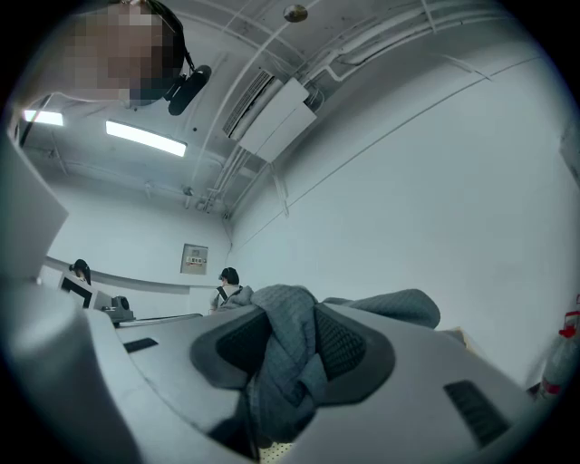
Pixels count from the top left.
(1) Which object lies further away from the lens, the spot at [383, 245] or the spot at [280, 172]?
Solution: the spot at [280, 172]
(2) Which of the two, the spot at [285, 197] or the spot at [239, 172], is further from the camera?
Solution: the spot at [239, 172]
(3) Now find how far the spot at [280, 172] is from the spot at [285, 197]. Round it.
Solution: approximately 0.5 m
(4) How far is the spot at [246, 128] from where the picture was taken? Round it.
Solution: approximately 1.4 m
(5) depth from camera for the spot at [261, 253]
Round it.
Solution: approximately 1.9 m
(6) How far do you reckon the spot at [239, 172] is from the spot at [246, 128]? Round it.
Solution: approximately 1.0 m
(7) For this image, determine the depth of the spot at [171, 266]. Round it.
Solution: approximately 1.9 m
